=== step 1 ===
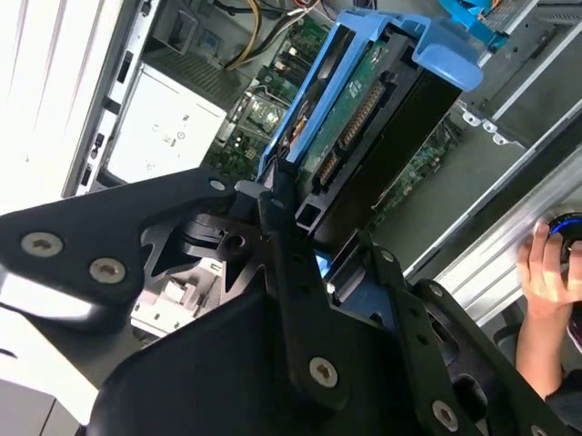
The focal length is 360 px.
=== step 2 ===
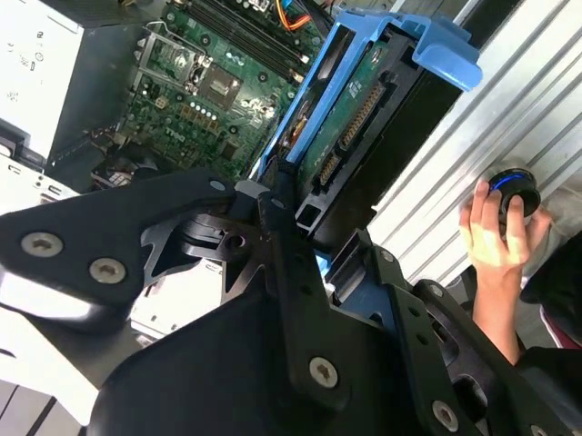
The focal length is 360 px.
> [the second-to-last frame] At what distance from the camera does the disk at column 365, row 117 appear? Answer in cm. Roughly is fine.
12 centimeters
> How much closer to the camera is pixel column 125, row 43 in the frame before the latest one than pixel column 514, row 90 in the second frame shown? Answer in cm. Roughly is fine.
15 centimeters
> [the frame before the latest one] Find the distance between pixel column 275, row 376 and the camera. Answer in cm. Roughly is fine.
7 centimeters
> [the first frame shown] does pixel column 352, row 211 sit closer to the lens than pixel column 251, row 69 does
Yes
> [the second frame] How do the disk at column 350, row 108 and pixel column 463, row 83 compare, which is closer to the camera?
Pixel column 463, row 83
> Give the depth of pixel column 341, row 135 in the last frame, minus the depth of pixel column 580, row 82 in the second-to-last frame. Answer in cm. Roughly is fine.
-17 centimeters
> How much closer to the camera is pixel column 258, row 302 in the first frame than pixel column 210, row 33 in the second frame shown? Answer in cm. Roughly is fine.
32 centimeters
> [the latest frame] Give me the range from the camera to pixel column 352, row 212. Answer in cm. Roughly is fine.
14 centimeters
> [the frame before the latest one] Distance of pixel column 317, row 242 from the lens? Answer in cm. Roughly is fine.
14 centimeters
